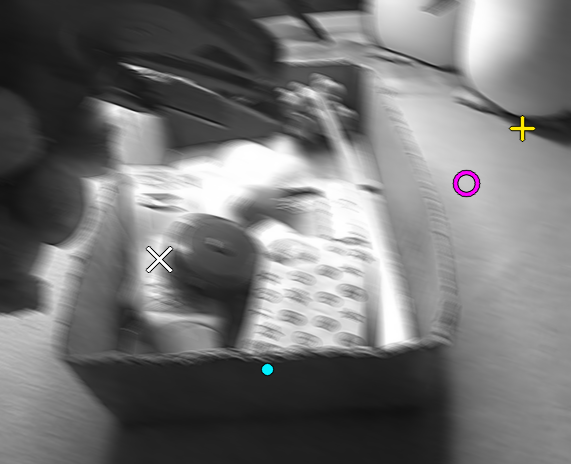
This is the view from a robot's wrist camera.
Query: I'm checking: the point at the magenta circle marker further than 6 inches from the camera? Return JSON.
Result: {"answer": true}
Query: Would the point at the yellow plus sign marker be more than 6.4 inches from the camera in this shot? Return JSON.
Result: {"answer": true}
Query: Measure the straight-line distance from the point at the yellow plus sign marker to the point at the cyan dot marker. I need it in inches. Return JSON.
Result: {"answer_in": 14.0}
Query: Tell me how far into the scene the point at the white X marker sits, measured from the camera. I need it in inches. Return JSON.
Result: {"answer_in": 9.5}
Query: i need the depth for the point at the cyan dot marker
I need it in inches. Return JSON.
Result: {"answer_in": 7.0}
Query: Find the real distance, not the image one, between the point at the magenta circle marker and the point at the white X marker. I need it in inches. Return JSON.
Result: {"answer_in": 9.1}
